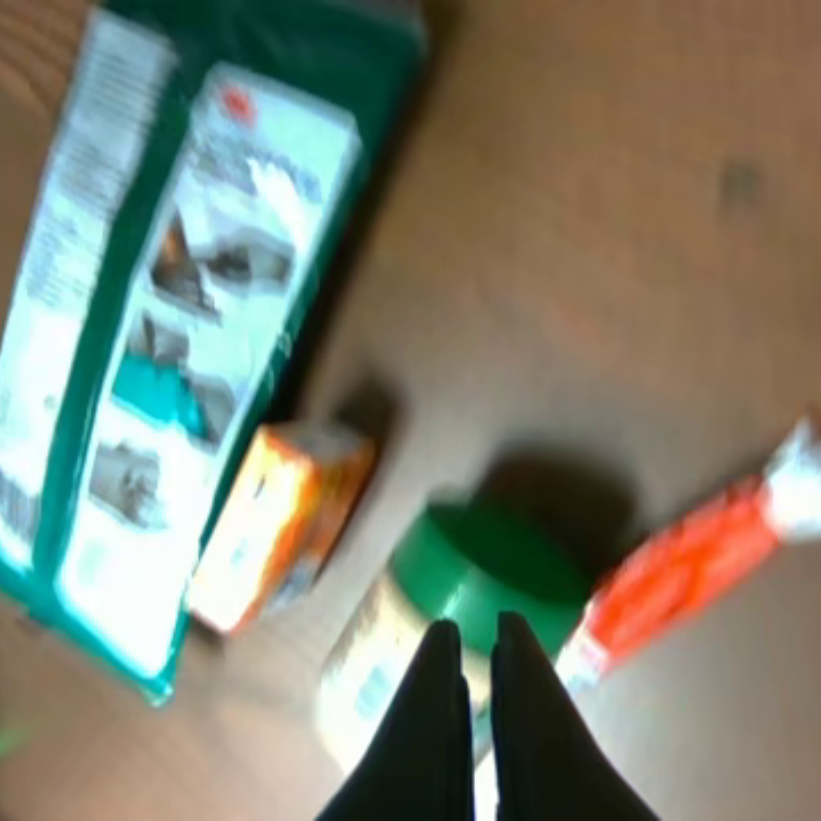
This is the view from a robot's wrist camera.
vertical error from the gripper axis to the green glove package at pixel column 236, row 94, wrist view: 63 millimetres up
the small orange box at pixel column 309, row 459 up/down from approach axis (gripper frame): 57 millimetres down
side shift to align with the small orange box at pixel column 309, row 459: 56 millimetres to the left
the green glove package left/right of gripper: Left
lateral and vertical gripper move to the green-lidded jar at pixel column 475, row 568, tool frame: 4 millimetres to the right; 70 millimetres down
